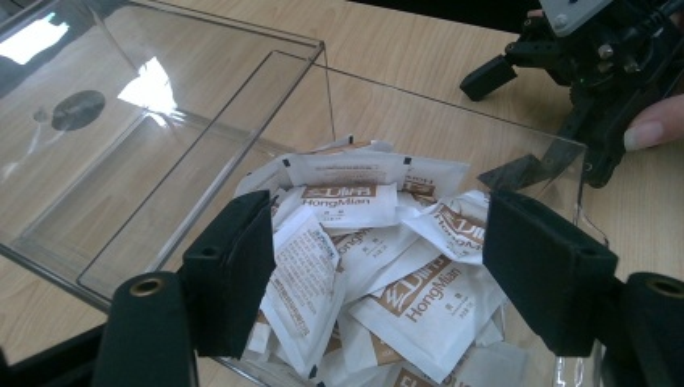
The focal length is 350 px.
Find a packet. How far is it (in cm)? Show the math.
Pixel: (305, 287)
Opposite edges: (290, 363), (317, 223)
Size in the image = √((317 − 290)² + (363 − 223)²) = 143 px
True size ≈ 6.4 cm
Distance = focal length × true size / size in the image = 350 × 6.4 / 143 = 15.7 cm
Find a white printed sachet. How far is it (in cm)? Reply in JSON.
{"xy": [428, 315], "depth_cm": 15.3}
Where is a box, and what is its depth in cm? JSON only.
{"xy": [126, 158], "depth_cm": 29.0}
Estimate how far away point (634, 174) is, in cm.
25.9
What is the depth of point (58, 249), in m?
0.248
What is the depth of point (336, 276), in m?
0.152
